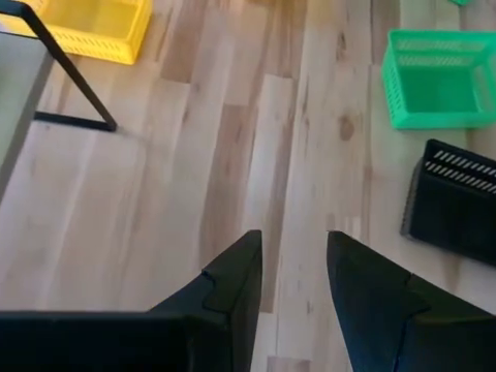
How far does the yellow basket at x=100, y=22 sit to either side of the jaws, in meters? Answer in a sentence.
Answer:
The off-center distance of the yellow basket at x=100, y=22 from the gripper centerline is 0.227 meters to the left.
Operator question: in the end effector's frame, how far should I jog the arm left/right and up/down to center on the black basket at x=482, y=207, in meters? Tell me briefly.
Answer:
You'd move 0.244 meters to the right and 0.101 meters down.
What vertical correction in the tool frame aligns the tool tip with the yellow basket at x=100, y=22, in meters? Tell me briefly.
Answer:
Go 0.111 meters up.
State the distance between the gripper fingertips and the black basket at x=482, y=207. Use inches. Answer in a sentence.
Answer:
The gap between the jaw tips and the black basket at x=482, y=207 is about 14.9 inches.
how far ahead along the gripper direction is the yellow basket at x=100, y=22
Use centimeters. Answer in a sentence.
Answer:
The forward distance from the fingertips along the tool axis to the yellow basket at x=100, y=22 is 37.0 centimeters.
